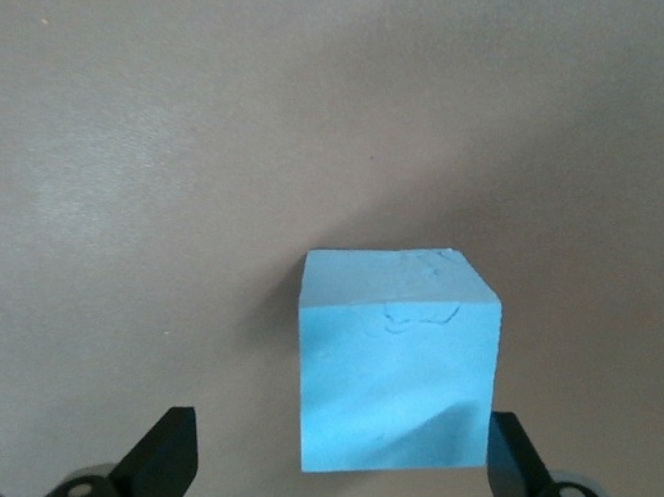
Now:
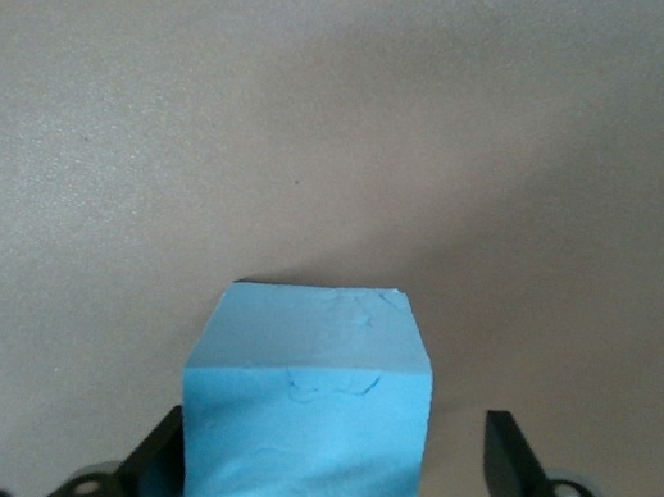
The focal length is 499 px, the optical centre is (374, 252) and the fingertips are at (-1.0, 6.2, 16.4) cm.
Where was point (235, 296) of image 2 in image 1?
[317, 259]
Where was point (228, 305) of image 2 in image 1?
[315, 266]
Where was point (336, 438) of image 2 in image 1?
[425, 362]
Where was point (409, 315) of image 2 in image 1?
[467, 265]
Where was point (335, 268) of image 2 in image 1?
[390, 239]
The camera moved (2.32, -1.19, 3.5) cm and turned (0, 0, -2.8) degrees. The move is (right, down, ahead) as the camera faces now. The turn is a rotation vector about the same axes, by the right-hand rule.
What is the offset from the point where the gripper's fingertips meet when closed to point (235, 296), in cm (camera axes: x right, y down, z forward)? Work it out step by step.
In image 1: (317, 259)
Lens distortion: small
Corrected for the turn = (317, 259) rotated by (0, 0, 2.8) degrees = (317, 256)
Shift in x = 317 − 235 = 82 px
Pixels from centre = 317 − 374 = -57 px
Depth = (focal length × move right − pixels from centre × move ahead) / shift = (499 × 2.32 − (-57) × 3.5) / 82 = (1157.68 − (-199.5)) / 82 = 1357.18 / 82 = 16.6 cm
Right of the camera = (x − centre x) × depth / focal length = (235 − 374) × 16.6 / 499 = -4.6 cm
Down from the camera = (y − centre y) × depth / focal length = (296 − 252) × 16.6 / 499 = 1.5 cm
From the fingertips = (right, down, depth) − fingertips = (-4.6, 1.5, 16.6) − (-1.0, 6.2, 16.4) = (-3.6, -4.7, 0.2) cm
Between the fingers? no
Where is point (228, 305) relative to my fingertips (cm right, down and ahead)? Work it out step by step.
In image 1: (315, 266)
Lens distortion: small
Corrected for the turn = (315, 266) rotated by (0, 0, 2.8) degrees = (314, 263)
Shift in x = 314 − 228 = 86 px
Pixels from centre = 314 − 374 = -60 px
Depth = (focal length × move right − pixels from centre × move ahead) / shift = (499 × 2.32 − (-60) × 3.5) / 86 = (1157.68 − (-210)) / 86 = 1367.68 / 86 = 15.9 cm
Right of the camera = (x − centre x) × depth / focal length = (228 − 374) × 15.9 / 499 = -4.7 cm
Down from the camera = (y − centre y) × depth / focal length = (305 − 252) × 15.9 / 499 = 1.7 cm
From the fingertips = (right, down, depth) − fingertips = (-4.7, 1.7, 15.9) − (-1.0, 6.2, 16.4) = (-3.7, -4.5, -0.5) cm
Between the fingers? no
